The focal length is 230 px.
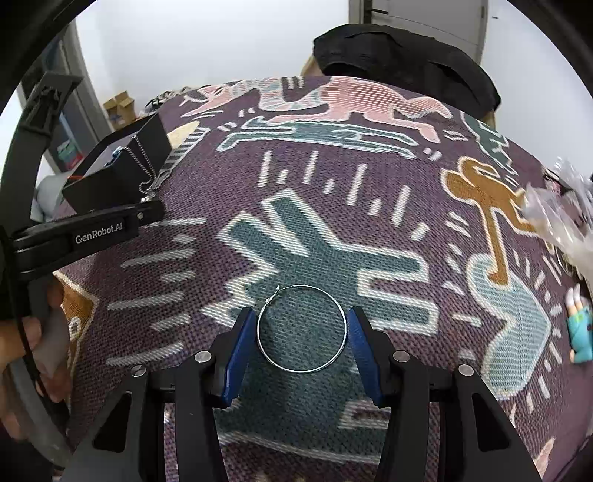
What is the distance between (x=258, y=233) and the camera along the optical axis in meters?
0.16

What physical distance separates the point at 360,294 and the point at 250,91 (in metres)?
0.39

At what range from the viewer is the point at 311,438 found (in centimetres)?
8.8

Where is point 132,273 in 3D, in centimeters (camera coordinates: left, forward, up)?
(13.4, 14.7, -1.5)

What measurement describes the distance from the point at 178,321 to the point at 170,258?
0.05 meters

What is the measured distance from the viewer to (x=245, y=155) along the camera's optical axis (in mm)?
219

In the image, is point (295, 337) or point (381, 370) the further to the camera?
point (295, 337)

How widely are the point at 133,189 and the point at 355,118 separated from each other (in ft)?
0.93

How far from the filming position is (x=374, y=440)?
0.278 ft

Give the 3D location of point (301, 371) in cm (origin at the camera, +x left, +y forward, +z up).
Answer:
(-0.1, 10.9, -6.1)

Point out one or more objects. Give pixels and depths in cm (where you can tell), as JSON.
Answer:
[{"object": "thin silver hoop", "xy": [303, 289]}, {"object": "box", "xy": [122, 163], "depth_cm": 15.4}, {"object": "patterned purple cloth", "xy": [334, 178], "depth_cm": 19.1}]

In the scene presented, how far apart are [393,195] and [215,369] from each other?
17.8 cm

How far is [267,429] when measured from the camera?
0.09 metres

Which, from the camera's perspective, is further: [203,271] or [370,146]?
[370,146]

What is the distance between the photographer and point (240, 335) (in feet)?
0.29

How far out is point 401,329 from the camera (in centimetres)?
11.9

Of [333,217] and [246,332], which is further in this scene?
[333,217]

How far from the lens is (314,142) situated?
0.742 feet
